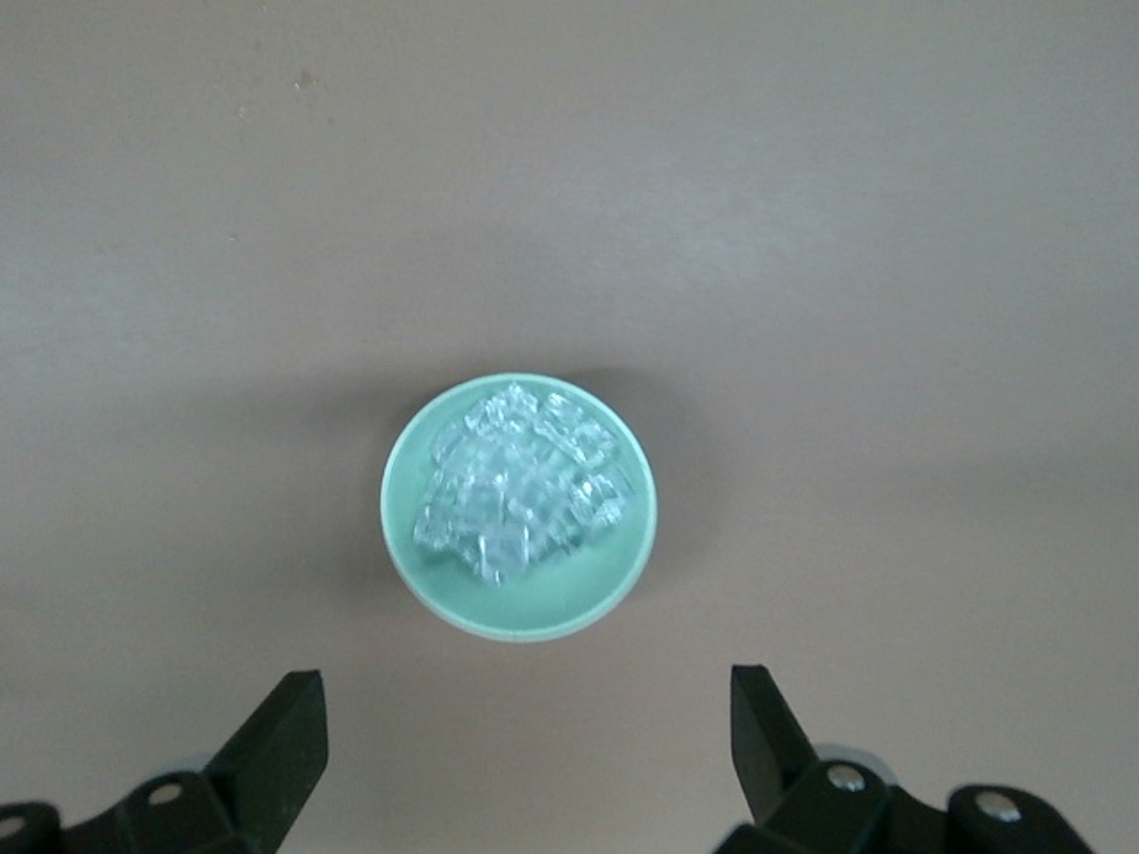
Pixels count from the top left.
For the green bowl, the width is 133 mm.
